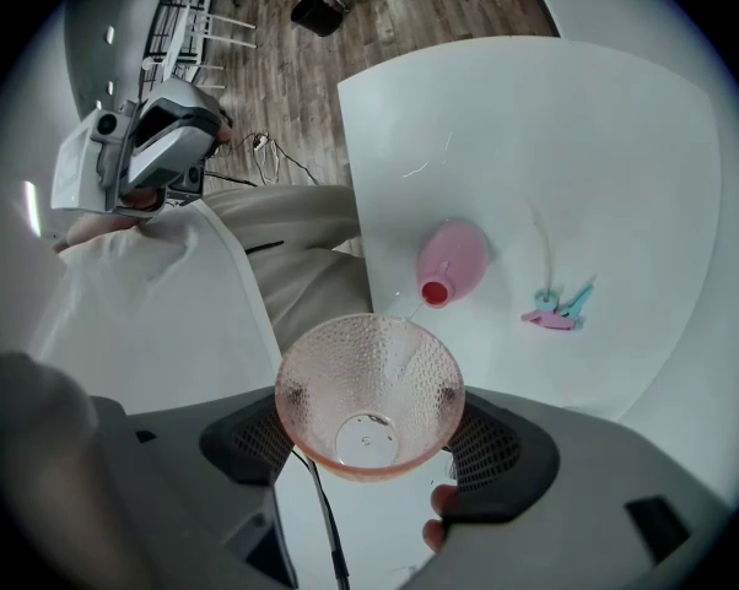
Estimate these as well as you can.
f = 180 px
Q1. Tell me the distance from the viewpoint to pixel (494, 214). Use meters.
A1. 0.207

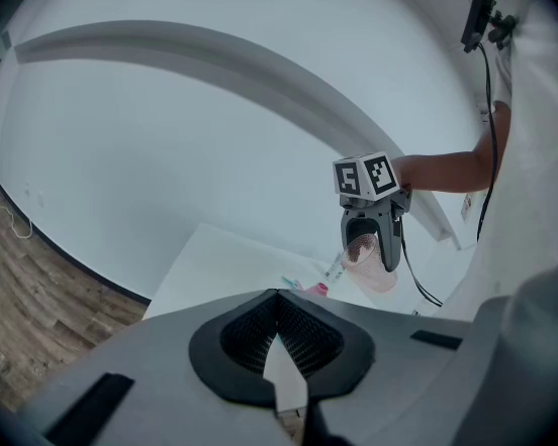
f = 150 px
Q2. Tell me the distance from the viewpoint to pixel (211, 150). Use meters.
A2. 0.576

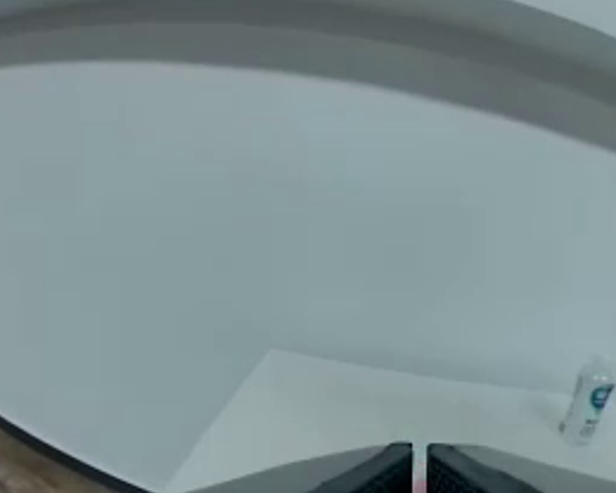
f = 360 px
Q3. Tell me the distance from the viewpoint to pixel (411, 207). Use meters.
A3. 0.700

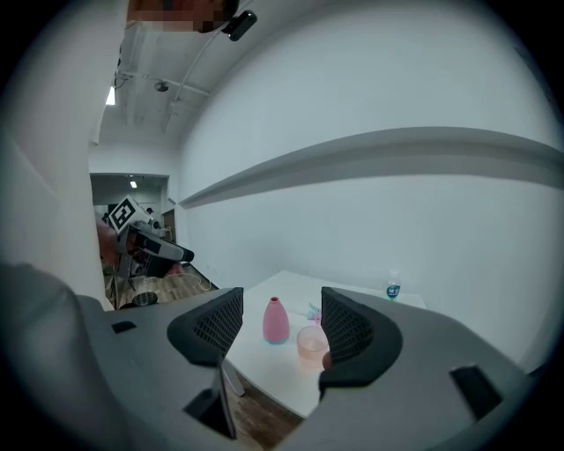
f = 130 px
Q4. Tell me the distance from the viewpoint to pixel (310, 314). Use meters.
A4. 0.457

